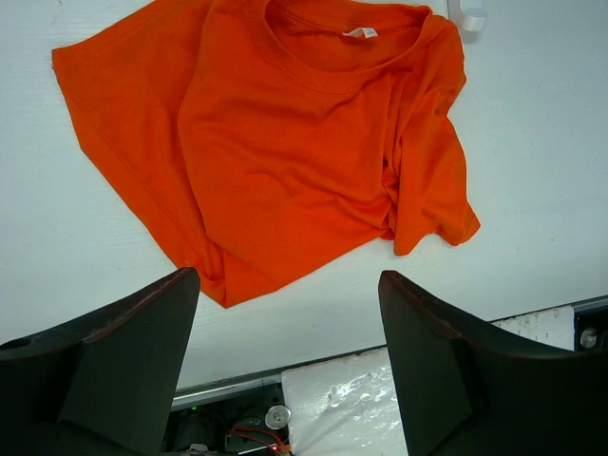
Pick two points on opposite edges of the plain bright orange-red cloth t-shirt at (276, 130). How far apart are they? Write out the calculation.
Actual size ≈ 38.9 cm
Edge pixels: (104, 177), (466, 79)
Size in the image = sqrt((466 - 104)^2 + (177 - 79)^2) = 375 px
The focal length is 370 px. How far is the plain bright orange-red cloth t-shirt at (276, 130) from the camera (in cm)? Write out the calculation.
Distance from the camera = focal length * actual size / size in the image = 370 * 38.9 / 375 = 38.4 cm
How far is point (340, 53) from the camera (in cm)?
36.3
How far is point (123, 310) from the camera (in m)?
0.10
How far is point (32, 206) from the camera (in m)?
0.35
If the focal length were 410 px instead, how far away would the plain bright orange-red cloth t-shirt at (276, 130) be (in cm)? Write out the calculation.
Distance from the camera = focal length * actual size / size in the image = 410 * 38.9 / 375 = 42.5 cm
